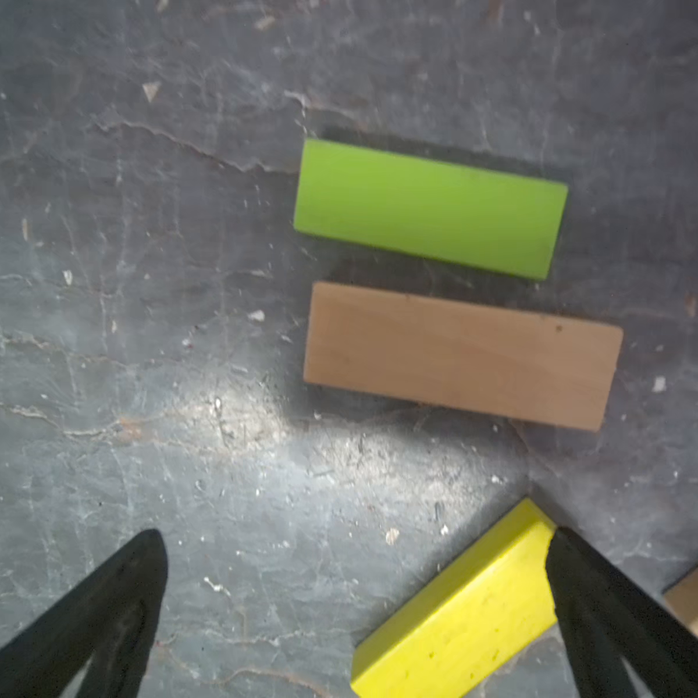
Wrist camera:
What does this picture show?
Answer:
Green, tan and yellow rectangular blocks lie on a scuffed dark grey surface, with two black gripper fingers at the bottom of the view.
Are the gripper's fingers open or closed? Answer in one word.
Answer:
Open
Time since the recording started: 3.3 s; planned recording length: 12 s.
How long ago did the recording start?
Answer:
3.3 seconds ago
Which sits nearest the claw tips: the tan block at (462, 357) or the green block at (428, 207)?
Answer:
The tan block
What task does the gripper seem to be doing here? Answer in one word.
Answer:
Picking
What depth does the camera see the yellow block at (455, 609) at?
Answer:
13.3 centimeters
